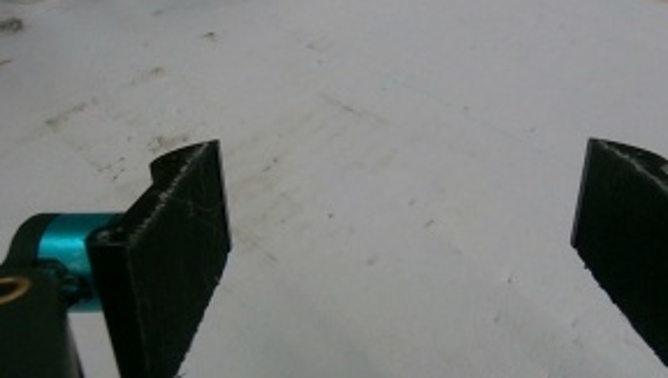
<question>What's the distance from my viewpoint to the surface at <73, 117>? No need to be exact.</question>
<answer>Estimated at 12 inches.</answer>
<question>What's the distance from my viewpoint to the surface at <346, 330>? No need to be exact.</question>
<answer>Estimated at 7 inches.</answer>
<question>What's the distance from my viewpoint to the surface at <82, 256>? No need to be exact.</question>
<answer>Estimated at 3 inches.</answer>
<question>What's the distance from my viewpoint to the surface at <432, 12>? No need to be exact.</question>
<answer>Estimated at 14 inches.</answer>
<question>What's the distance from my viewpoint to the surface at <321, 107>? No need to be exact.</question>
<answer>Estimated at 11 inches.</answer>
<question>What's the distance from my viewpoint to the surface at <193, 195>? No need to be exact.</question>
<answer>Estimated at 4 inches.</answer>
